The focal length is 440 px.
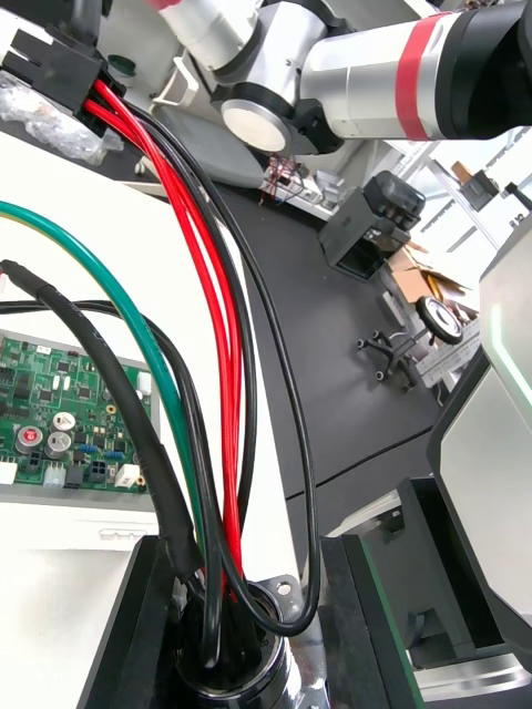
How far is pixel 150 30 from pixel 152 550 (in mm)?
3002

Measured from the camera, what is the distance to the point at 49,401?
1.289 ft

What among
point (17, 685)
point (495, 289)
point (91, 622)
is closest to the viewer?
point (495, 289)

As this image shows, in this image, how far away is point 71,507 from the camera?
1.132 ft

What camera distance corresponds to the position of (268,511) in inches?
24.90

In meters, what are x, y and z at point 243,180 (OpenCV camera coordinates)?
(-0.086, -0.782, 1.958)

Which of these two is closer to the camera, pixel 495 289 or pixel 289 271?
pixel 495 289

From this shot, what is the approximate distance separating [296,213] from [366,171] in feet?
1.915

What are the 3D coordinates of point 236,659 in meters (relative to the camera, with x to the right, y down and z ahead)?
(-0.005, 0.061, 0.086)

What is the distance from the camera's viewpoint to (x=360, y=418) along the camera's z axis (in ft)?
7.341

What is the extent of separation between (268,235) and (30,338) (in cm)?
253.5

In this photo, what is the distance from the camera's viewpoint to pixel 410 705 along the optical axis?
0.209 feet

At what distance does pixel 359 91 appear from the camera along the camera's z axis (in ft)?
1.225

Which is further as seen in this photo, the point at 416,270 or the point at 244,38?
the point at 416,270

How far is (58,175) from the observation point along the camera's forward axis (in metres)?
0.830

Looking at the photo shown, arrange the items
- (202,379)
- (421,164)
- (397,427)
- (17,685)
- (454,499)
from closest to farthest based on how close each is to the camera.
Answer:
(454,499) → (17,685) → (202,379) → (397,427) → (421,164)

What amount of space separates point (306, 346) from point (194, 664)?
2.270m

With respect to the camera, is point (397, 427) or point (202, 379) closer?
point (202, 379)

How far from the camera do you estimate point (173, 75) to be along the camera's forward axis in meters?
1.818

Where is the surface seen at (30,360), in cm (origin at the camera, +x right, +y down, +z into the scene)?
(-21.8, 0.7, 40.7)

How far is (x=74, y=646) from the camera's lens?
40.8cm

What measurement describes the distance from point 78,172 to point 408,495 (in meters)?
0.856

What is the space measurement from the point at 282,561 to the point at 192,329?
40.3cm
